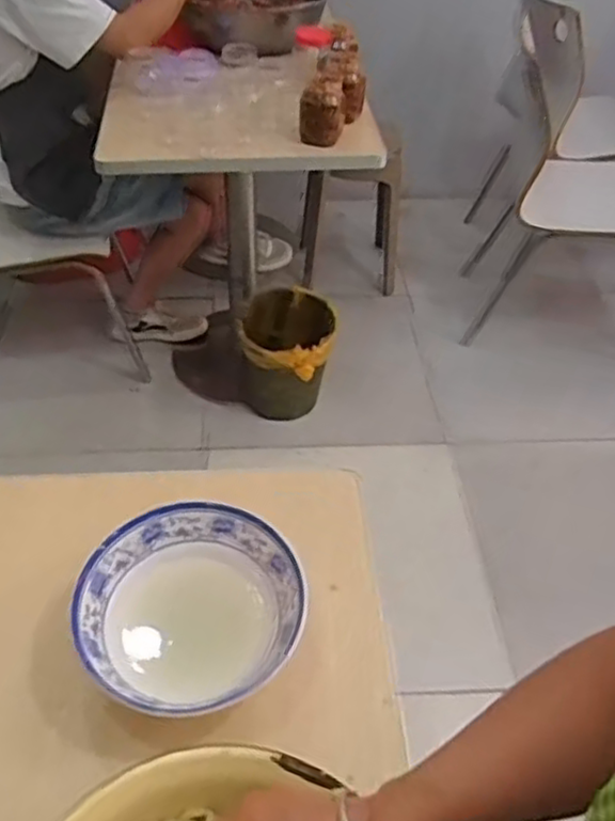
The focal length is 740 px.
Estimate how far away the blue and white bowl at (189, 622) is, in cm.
66.4
